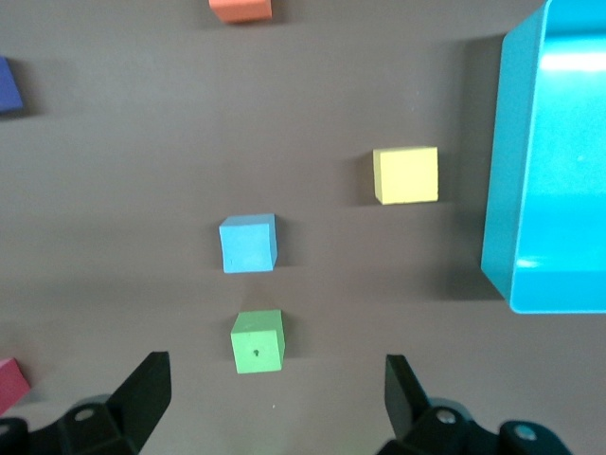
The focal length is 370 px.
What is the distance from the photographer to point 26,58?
458 mm

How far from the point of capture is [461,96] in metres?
0.451

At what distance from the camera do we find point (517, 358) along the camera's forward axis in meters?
0.543

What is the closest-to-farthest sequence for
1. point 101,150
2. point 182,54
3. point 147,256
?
1. point 182,54
2. point 101,150
3. point 147,256

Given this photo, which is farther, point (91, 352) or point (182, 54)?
point (91, 352)

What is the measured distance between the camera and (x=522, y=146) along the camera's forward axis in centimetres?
38.4

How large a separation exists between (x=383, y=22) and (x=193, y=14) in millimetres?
227

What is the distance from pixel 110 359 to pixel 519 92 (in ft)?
2.181

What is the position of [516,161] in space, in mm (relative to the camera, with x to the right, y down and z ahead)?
(230, -73, 397)

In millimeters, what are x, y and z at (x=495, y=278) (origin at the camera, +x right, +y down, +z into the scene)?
(235, 61, 451)

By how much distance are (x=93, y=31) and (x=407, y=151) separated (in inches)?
16.07

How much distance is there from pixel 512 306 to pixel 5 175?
673 mm

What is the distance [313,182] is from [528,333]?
0.384 metres

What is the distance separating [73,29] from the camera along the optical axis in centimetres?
44.7

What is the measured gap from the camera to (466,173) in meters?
0.475

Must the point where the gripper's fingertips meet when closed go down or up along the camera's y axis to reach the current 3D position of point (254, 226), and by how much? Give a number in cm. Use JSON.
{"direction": "up", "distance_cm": 6.3}

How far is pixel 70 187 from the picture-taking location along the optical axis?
1.637 feet

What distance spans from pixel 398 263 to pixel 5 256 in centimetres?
56.8

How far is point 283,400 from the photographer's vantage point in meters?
0.577

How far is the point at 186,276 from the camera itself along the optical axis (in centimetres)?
52.7

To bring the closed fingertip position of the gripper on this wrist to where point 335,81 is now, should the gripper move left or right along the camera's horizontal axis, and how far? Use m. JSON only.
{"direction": "right", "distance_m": 0.048}

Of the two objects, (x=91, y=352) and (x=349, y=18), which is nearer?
(x=349, y=18)

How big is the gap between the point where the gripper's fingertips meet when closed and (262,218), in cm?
32.2

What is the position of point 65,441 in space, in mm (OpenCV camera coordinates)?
(-63, 56, 95)

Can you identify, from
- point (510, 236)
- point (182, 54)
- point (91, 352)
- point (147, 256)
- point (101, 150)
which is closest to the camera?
point (510, 236)

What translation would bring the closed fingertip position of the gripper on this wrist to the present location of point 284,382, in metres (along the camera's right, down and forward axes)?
(-0.022, 0.179, 0.404)

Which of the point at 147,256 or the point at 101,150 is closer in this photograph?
the point at 101,150
